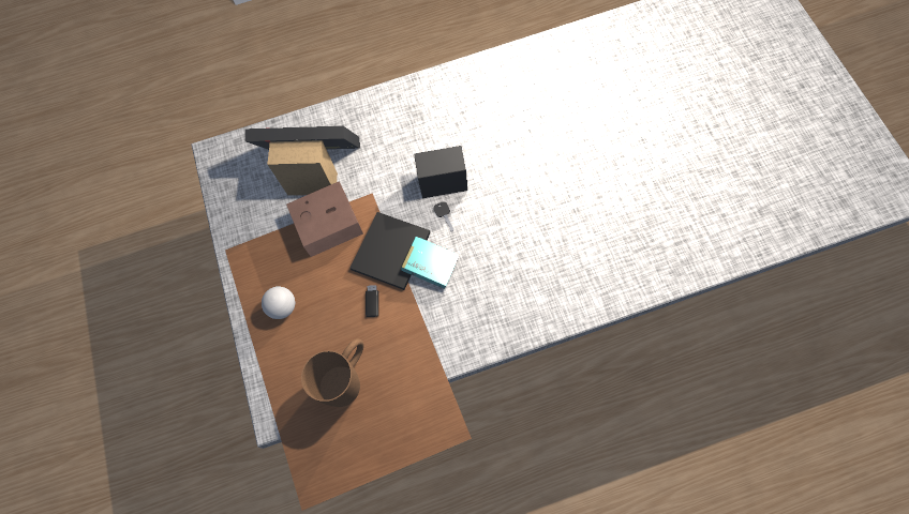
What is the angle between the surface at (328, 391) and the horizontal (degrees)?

1

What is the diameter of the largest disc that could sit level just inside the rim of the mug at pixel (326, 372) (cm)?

7

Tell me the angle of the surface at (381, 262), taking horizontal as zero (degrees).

0

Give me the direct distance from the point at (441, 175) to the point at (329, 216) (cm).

19

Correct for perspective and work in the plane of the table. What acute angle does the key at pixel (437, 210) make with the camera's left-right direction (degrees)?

65

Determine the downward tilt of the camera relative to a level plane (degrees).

69

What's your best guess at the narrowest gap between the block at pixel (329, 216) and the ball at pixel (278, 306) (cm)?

7

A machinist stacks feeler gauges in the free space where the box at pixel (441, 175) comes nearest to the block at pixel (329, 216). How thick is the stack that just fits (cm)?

11

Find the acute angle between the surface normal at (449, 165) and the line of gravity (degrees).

0

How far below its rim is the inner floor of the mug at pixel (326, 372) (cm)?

8

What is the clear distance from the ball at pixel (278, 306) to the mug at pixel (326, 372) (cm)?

10

